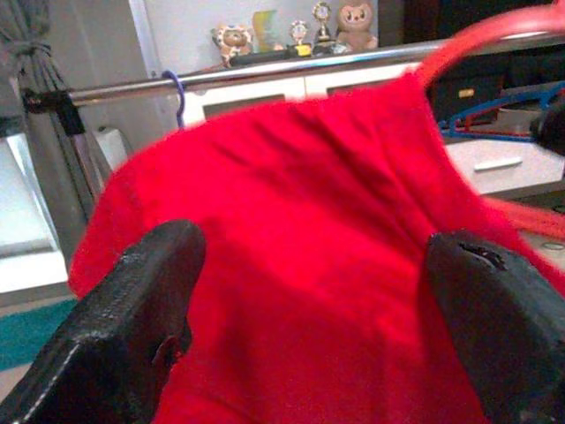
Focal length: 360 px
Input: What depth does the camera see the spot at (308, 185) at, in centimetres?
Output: 11.3 centimetres
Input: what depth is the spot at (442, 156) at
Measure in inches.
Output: 4.1 inches
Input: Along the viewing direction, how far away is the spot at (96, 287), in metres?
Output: 0.068 metres
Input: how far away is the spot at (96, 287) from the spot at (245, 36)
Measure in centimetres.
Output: 119.2 centimetres
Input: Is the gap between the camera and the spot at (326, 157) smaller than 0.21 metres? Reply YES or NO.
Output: YES
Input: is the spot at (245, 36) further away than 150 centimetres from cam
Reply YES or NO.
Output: NO
